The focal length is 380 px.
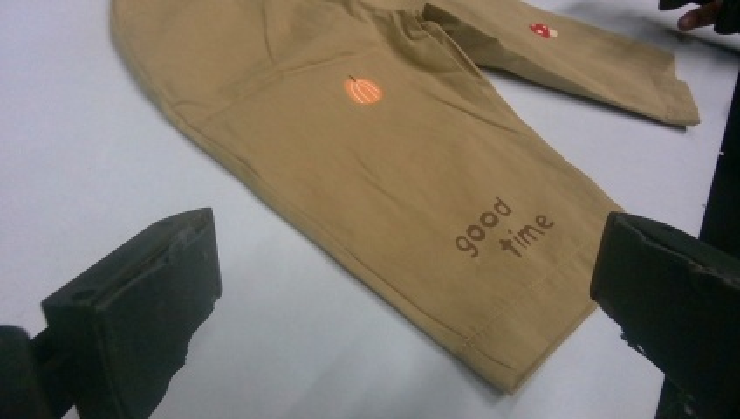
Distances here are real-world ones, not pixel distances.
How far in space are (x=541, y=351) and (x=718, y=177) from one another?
0.198 meters

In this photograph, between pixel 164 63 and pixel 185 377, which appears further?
pixel 164 63

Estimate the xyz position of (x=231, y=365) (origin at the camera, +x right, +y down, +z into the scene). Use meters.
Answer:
(-0.049, 0.055, 0.134)

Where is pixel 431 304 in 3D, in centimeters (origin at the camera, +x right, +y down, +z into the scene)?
(2.6, 3.9, 15.8)

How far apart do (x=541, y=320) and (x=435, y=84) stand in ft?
0.568

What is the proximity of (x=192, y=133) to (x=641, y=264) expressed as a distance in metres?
0.203

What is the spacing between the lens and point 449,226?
0.610 ft

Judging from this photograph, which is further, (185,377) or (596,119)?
(596,119)

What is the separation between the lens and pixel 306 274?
0.525 ft

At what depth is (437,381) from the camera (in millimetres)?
139

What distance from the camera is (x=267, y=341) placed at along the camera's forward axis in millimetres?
140

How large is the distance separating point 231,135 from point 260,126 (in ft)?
0.056

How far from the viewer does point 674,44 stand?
38.0 centimetres

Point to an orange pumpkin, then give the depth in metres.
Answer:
[362, 89], 0.246 metres

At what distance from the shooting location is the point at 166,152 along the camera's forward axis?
0.636 feet

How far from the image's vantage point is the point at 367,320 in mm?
151

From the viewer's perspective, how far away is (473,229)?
0.187 metres

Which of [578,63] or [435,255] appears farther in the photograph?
[578,63]
